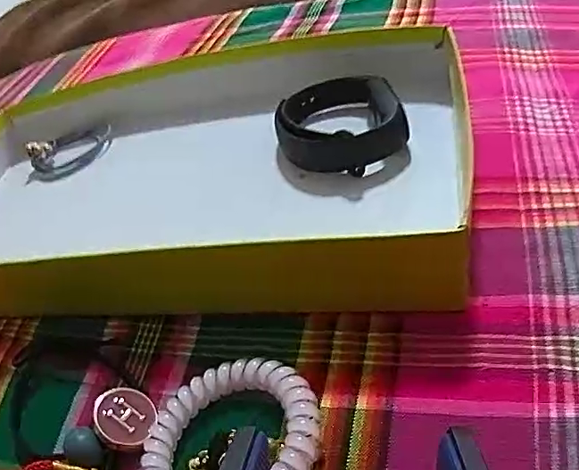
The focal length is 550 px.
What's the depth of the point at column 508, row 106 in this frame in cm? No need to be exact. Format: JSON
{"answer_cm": 24}
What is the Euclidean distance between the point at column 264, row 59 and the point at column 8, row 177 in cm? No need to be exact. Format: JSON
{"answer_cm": 18}
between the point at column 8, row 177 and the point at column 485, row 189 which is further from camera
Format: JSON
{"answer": "point at column 8, row 177"}
